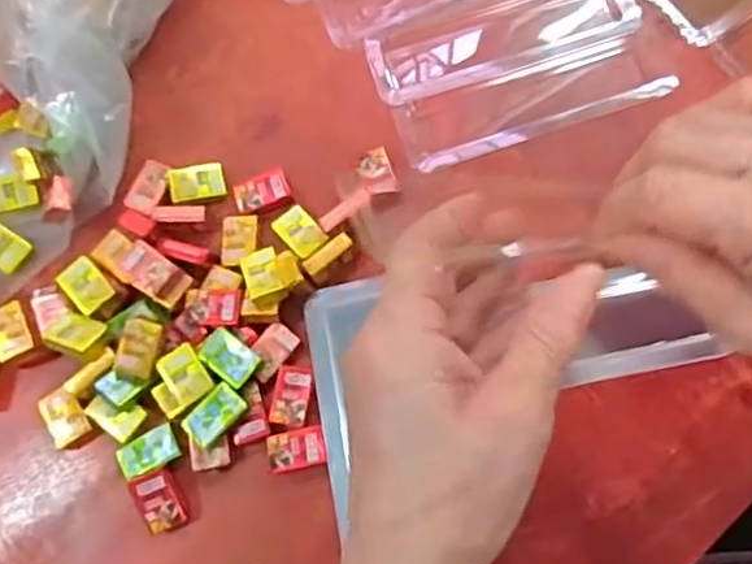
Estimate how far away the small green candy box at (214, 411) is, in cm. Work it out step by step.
Edge pixels: (237, 392), (190, 441)
True size ≈ 3.0 cm
Size in the image = √((237 − 190)² + (441 − 392)²) = 68 px
Focal length ≈ 740 px
Distance from the camera = focal length × true size / size in the image = 740 × 3.0 / 68 = 32.6 cm
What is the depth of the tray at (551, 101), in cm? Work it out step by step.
Edge pixels: (401, 144), (676, 60)
True size ≈ 14.6 cm
Size in the image = √((676 − 401)² + (144 − 60)²) = 288 px
Distance from the camera = focal length × true size / size in the image = 740 × 14.6 / 288 = 37.5 cm
